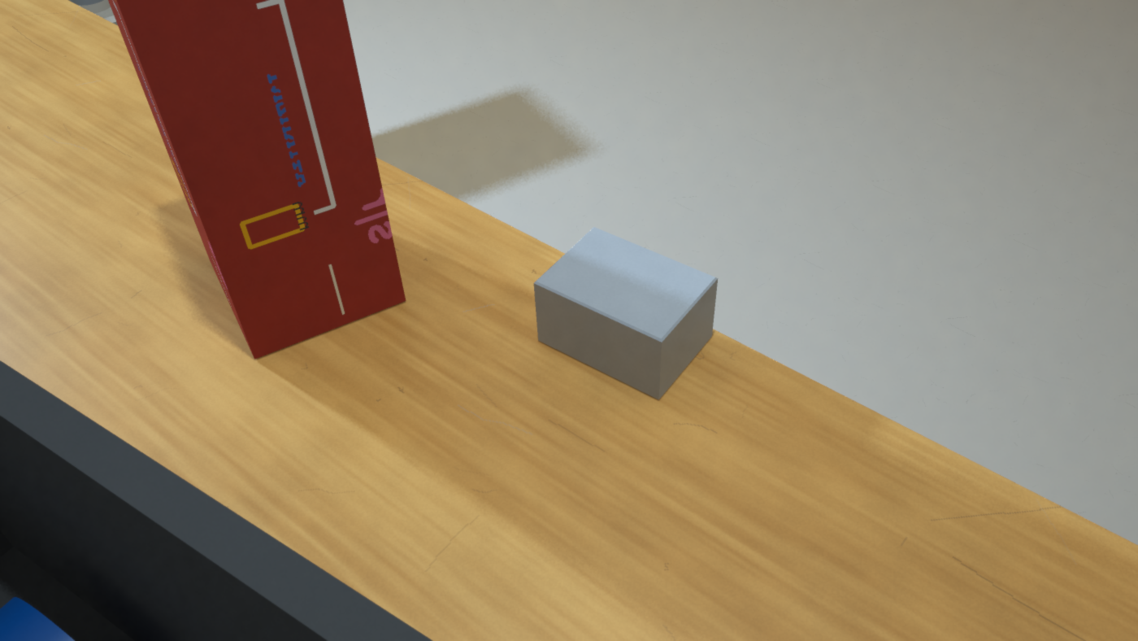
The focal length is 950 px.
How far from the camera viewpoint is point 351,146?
0.329 meters

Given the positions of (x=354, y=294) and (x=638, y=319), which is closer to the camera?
(x=638, y=319)

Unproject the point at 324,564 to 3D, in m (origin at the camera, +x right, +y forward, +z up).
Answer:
(-0.077, 0.300, -0.077)

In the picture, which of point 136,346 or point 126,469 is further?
point 136,346

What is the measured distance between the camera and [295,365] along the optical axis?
1.191ft

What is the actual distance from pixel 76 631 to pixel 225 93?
0.169 m

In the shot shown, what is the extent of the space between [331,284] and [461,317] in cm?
5.2

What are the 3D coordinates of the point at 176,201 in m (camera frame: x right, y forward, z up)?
(-0.182, 0.441, 0.055)

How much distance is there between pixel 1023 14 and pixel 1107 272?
39.25 inches

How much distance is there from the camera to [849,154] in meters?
1.989

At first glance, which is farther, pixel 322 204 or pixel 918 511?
pixel 322 204

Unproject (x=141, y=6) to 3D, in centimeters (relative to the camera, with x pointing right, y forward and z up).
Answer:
(-12.1, 26.8, 8.9)

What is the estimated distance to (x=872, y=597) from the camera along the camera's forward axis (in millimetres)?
286

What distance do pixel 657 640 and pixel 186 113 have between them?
0.214 meters

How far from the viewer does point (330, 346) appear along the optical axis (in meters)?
0.370

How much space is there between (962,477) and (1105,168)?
1908 millimetres

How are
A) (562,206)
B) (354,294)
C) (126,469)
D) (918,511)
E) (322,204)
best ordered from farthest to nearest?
(562,206) > (354,294) > (322,204) > (918,511) > (126,469)

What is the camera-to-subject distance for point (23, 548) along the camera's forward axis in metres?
0.295

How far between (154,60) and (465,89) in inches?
79.04

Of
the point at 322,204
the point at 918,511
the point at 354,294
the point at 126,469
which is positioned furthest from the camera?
the point at 354,294

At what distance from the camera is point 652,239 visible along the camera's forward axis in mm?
1812

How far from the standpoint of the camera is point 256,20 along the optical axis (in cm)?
28.7

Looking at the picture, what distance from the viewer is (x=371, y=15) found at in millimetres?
2517
